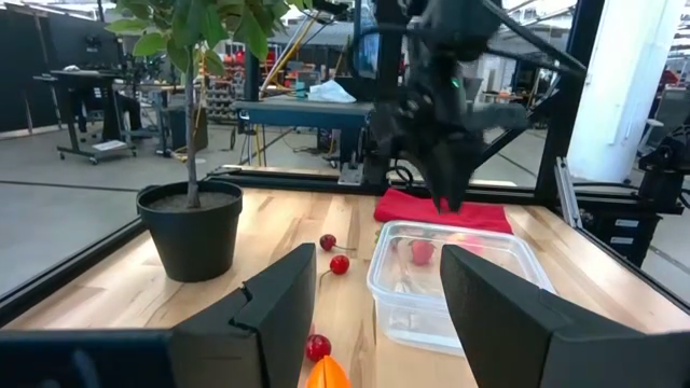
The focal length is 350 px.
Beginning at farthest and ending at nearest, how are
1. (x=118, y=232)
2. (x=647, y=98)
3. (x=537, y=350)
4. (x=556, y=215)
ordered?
(x=647, y=98)
(x=556, y=215)
(x=118, y=232)
(x=537, y=350)

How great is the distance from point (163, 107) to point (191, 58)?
3.751 meters

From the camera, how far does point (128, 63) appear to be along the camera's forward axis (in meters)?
3.588

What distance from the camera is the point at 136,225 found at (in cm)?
52.6

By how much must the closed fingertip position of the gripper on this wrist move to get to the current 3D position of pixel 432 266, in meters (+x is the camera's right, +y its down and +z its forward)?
(0.099, 0.070, 0.339)

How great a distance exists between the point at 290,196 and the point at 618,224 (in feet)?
2.378

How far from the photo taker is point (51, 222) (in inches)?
88.65

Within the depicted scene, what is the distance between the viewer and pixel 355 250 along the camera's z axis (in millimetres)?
524

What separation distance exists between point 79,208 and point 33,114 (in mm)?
2205

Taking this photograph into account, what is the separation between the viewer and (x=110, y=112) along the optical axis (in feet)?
11.745

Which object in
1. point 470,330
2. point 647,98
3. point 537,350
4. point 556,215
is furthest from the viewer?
point 647,98

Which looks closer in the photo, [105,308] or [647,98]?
[105,308]

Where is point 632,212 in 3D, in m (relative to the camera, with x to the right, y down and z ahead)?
(0.615, 0.034, 0.747)

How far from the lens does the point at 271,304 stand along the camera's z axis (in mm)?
67

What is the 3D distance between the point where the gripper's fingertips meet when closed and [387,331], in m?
0.270

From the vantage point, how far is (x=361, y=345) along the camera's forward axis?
1.124 ft

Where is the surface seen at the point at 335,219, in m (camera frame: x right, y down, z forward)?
(-0.022, 0.040, 0.628)

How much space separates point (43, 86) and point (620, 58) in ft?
18.256

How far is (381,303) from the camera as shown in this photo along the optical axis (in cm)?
33.4

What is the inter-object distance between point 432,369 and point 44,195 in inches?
132.41

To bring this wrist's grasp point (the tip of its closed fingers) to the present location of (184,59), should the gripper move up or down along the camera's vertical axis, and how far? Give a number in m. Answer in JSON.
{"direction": "up", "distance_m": 0.156}

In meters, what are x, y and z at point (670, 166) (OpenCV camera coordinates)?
(0.668, -0.064, 0.717)

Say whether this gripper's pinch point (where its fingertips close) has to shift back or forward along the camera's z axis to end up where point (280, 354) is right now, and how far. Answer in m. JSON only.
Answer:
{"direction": "back", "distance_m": 0.039}

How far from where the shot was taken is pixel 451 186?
0.373 metres

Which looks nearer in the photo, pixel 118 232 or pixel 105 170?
pixel 118 232

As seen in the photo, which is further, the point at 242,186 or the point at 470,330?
the point at 242,186

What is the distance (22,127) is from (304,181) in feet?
15.135
